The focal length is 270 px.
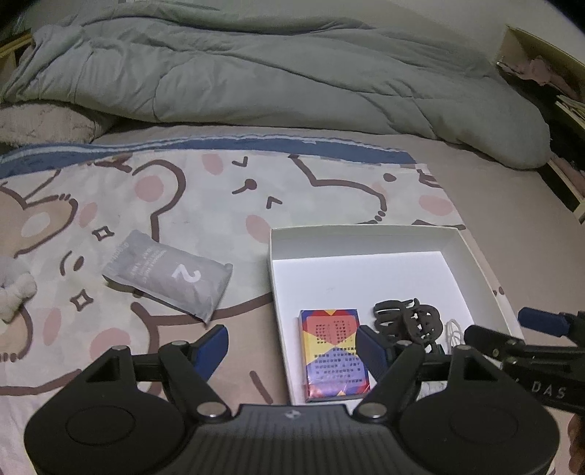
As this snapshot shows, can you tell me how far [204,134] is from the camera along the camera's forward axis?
48.6cm

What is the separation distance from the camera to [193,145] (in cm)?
39.8

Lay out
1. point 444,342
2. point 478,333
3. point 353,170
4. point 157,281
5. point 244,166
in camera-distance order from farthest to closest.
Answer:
point 353,170
point 244,166
point 444,342
point 157,281
point 478,333

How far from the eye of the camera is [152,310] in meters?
0.26

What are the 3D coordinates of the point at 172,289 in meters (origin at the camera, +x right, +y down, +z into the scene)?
(-0.119, 0.024, 0.254)

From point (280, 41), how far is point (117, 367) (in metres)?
0.75

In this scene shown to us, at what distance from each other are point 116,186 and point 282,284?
29.2cm

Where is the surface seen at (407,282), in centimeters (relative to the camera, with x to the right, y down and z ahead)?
(14.9, 2.1, 32.8)

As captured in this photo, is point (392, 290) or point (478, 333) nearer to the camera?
point (478, 333)

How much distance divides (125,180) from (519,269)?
724 mm

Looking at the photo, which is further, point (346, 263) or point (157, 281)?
point (346, 263)

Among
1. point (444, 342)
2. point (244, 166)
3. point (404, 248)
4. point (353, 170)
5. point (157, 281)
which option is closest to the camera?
point (157, 281)

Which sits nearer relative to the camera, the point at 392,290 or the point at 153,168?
the point at 392,290

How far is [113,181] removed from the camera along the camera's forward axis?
34.0 cm

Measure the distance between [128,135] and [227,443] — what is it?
63.4cm

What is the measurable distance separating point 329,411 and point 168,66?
659 mm

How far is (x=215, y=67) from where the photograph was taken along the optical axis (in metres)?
0.46

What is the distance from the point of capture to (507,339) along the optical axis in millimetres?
125

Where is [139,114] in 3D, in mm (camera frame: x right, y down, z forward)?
(-321, -321, 445)

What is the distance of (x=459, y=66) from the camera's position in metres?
0.68

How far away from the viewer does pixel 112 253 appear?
28.9 centimetres

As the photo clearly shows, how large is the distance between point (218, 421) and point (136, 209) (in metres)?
0.35

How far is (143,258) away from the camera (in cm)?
27.0
